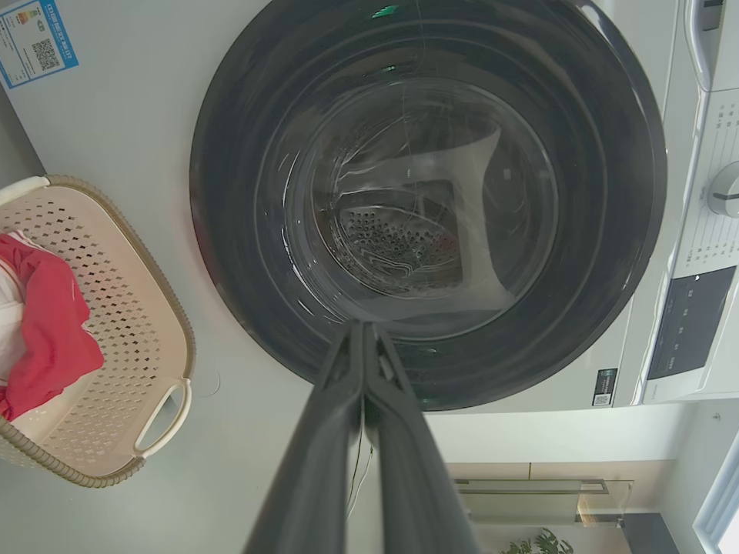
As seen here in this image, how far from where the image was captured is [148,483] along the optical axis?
1.858ft

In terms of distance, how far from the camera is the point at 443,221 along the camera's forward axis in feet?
1.44

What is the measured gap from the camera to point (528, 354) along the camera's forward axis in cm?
41.4

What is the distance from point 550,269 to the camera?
0.40 meters

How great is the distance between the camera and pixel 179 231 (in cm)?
45.0

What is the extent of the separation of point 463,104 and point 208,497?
0.79 m

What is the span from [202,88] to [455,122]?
0.837 feet

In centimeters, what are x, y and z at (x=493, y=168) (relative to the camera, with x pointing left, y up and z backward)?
(-13.1, 11.4, -40.1)

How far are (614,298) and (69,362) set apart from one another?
541 millimetres

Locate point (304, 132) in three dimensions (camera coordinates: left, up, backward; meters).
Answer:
(0.065, 0.145, -0.387)

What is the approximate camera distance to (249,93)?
13.71 inches

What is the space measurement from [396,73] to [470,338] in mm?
293

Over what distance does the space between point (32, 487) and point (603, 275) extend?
66.4cm

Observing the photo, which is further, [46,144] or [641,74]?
[46,144]

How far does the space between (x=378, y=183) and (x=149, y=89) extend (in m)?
0.25

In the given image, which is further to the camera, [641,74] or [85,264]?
[85,264]

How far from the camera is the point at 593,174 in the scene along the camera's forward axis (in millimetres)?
343

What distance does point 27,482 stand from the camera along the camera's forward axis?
0.40 metres

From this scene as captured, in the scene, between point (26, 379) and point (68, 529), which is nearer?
point (26, 379)

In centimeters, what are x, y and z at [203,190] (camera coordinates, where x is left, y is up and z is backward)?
(16.9, 8.8, -38.8)

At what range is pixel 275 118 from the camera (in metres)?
0.36
